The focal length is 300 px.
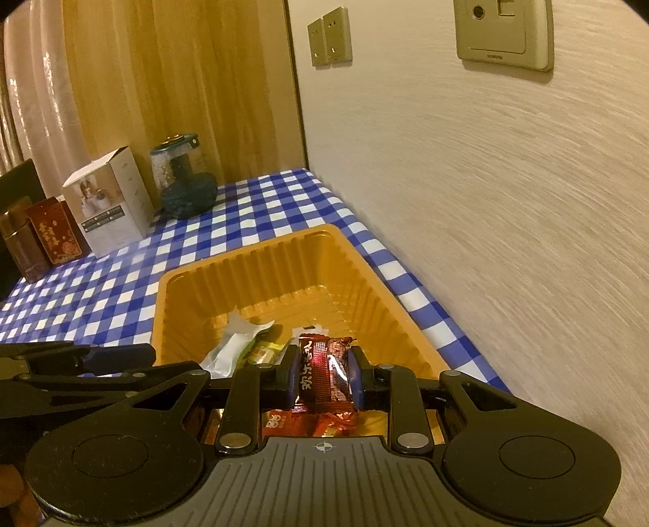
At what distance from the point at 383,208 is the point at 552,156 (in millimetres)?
277

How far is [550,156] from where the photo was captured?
0.138m

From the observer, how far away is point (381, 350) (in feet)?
0.858

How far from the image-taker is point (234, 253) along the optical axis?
0.339m

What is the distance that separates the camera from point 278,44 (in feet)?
1.715

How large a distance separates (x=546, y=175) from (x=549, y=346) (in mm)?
124

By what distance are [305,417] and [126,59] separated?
74.3cm

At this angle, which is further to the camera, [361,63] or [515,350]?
[361,63]

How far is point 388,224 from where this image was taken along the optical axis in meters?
0.404

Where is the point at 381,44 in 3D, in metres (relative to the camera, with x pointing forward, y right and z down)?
(0.259, 0.066, -0.263)

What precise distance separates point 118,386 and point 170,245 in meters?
0.463

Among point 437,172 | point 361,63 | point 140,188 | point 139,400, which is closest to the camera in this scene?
point 139,400

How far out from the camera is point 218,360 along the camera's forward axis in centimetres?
25.9

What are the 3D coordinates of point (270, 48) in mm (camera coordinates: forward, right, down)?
(523, -115, -515)

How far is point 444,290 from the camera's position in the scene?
0.313m

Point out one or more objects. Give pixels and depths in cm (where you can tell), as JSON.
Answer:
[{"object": "green-lidded glass jar", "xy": [183, 183]}, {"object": "brown canister", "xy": [20, 247]}, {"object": "red box", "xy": [57, 235]}, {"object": "orange plastic tray", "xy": [160, 292], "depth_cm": 29.9}, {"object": "dark red snack packet", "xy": [325, 367], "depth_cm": 13.2}, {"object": "white pouch", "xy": [227, 349], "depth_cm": 27.1}]

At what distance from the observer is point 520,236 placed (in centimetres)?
18.7

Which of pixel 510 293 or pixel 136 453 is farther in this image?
pixel 510 293
